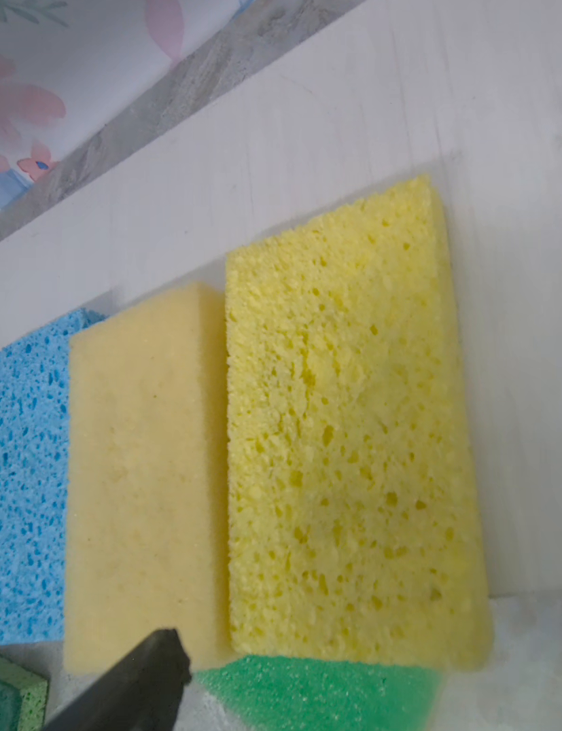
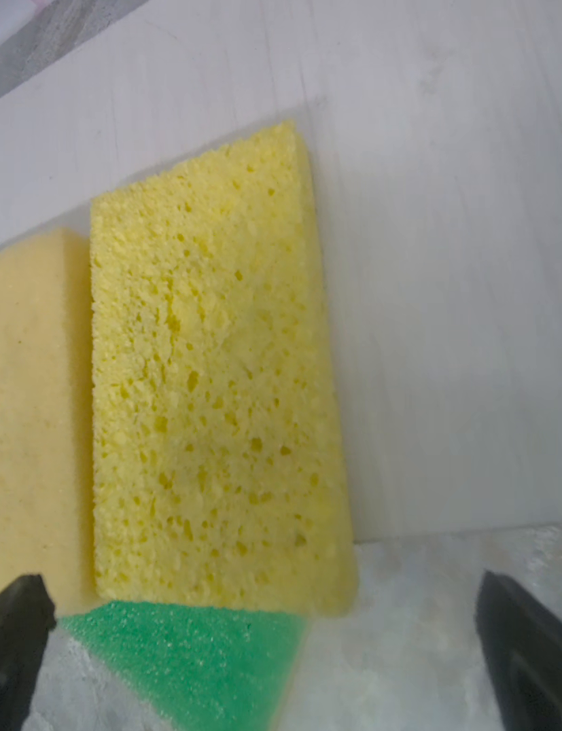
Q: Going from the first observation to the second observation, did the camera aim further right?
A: yes
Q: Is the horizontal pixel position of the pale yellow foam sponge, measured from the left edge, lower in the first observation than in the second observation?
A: no
